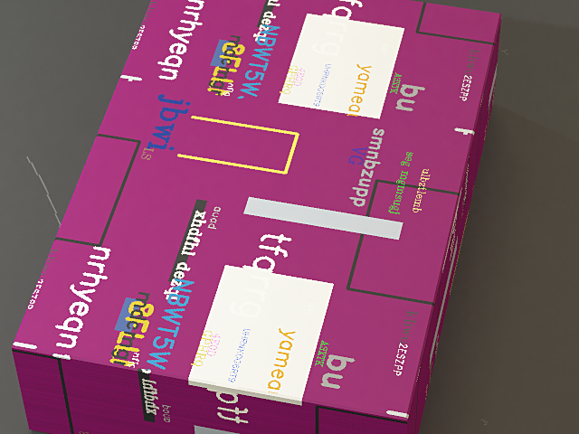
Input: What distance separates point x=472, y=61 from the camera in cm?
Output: 83.8 centimetres.
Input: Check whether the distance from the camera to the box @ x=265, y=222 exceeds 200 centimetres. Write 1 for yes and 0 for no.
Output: 0
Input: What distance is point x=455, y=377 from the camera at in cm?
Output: 80.1 centimetres.
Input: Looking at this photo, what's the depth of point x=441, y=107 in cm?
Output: 82.1 centimetres.
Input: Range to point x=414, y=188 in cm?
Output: 79.1 centimetres.
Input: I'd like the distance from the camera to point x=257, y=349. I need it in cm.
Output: 73.9 centimetres.
